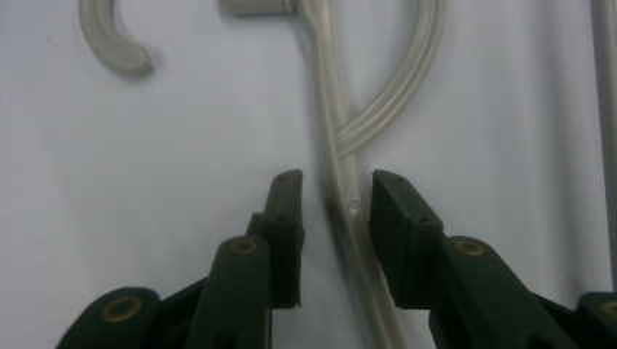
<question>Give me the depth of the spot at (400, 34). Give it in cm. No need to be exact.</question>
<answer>About 12 cm.</answer>
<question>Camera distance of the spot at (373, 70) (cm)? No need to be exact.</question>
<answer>About 12 cm.</answer>
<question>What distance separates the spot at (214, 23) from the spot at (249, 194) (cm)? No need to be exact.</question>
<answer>About 7 cm.</answer>
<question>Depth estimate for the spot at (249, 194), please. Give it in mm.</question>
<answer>About 113 mm.</answer>
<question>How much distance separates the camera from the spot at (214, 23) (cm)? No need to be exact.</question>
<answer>About 12 cm.</answer>
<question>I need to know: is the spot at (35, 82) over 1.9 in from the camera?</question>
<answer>Yes.</answer>
